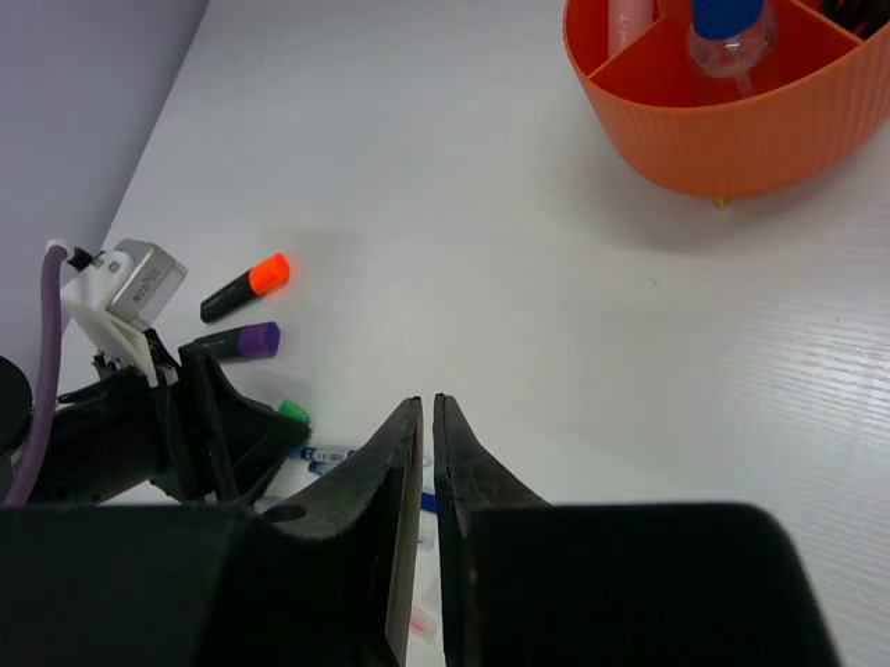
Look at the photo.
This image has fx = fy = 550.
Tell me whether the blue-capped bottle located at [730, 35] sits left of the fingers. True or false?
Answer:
false
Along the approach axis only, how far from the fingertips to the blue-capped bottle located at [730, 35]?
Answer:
14 centimeters
